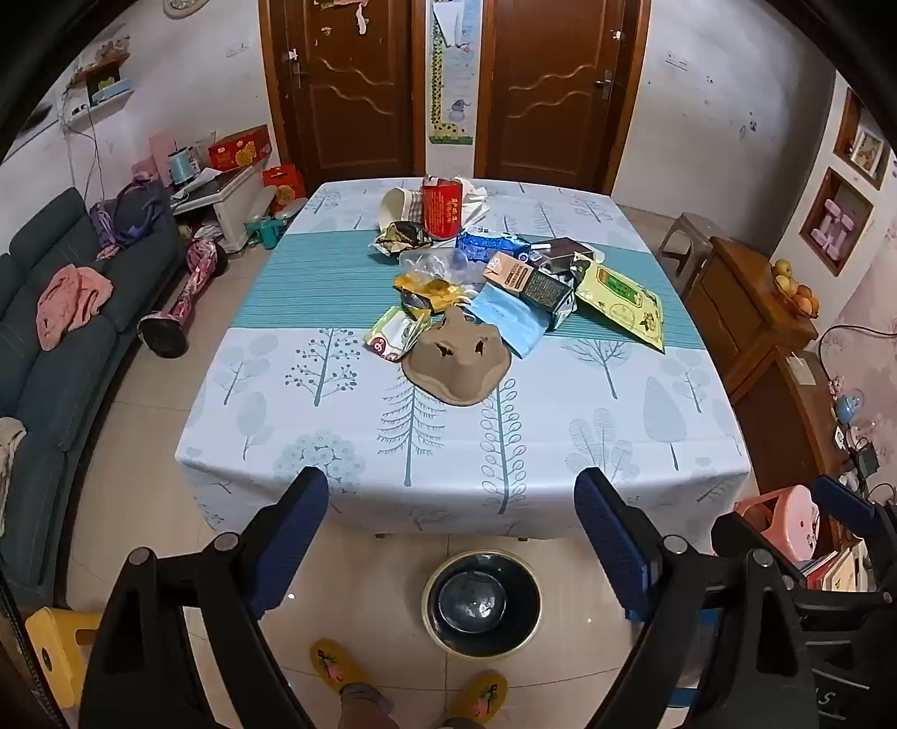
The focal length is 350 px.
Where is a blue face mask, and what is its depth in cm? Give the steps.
Position in the image: (521, 325)
Edge pixels: (481, 291), (539, 338)
Size in the image = √((539 - 481)² + (338 - 291)²) = 75 px
True size ≈ 8.6 cm
Depth = focal length × true size / size in the image = 350 × 8.6 / 75 = 40.1 cm
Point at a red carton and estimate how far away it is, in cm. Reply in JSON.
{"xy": [244, 148], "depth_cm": 137.7}
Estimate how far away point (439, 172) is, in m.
1.831
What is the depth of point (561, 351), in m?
0.375
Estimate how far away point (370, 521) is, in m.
0.363
